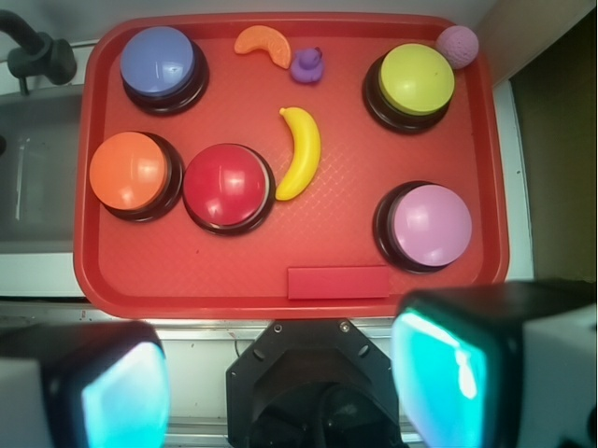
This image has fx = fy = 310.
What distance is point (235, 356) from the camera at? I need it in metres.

approx. 0.28 metres

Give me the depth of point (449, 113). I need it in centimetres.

approx. 31 centimetres

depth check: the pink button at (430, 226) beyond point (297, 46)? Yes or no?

no

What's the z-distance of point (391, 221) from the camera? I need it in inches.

approx. 10 inches

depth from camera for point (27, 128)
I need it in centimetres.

approx. 30 centimetres

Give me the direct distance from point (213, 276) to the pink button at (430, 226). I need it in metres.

approx. 0.20 metres

